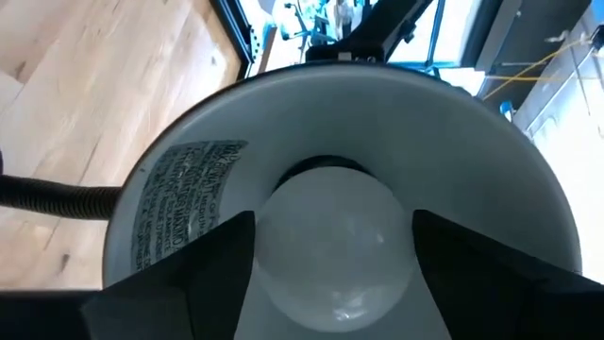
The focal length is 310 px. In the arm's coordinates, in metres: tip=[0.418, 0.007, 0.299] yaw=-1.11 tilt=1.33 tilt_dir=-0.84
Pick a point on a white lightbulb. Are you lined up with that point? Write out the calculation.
White lightbulb: at (336, 235)
Going straight down, the gripper lands at: (337, 225)
Offset right in the picture ≈ -0.004 m
Offset up in the picture ≈ -0.003 m
Picture right, in the arm's axes = (cos(yaw), sin(yaw)) = (cos(-1.11), sin(-1.11)) = (0.445, -0.896)
Picture up, in the arm's axes = (-sin(yaw), cos(yaw)) = (0.896, 0.445)
Move = offset right · picture right + offset up · picture up = -0.004 · (0.445, -0.896) + (-0.003) · (0.896, 0.445) = (-0.004, 0.002) m
Target = tip + move = (0.418, 0.007) + (-0.004, 0.002) = (0.414, 0.009) m
Length of the move = √((-0.004)² + 0.002²) = 0.004 m
Lined up (within 0.02 m)? 0.004 < 0.02, so yes
